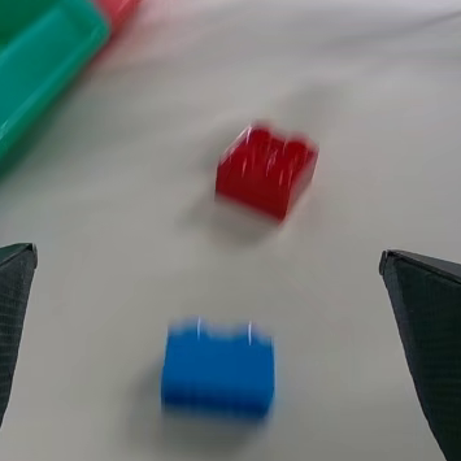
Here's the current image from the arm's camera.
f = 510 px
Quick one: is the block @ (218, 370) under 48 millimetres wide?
Yep.
